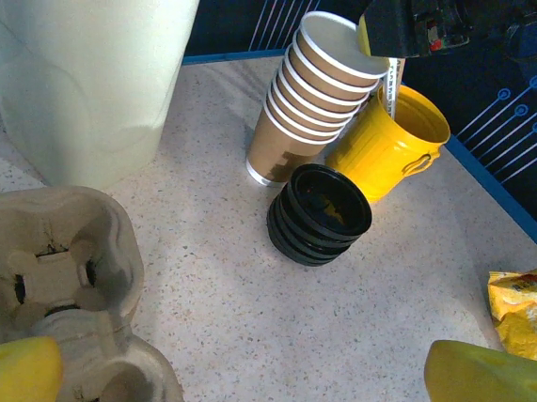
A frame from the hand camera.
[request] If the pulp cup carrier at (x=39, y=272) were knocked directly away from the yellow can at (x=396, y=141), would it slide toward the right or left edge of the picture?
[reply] Left.
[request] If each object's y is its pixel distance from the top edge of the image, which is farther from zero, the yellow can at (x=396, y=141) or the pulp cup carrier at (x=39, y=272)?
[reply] The pulp cup carrier.
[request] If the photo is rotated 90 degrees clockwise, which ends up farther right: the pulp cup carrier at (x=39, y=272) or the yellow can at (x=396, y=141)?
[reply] The yellow can.
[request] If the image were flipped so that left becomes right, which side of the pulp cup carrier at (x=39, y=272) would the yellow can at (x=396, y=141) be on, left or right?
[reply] Left.
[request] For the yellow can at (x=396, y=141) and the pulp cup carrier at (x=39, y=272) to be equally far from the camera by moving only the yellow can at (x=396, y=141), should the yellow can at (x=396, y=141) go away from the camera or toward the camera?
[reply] Toward the camera.
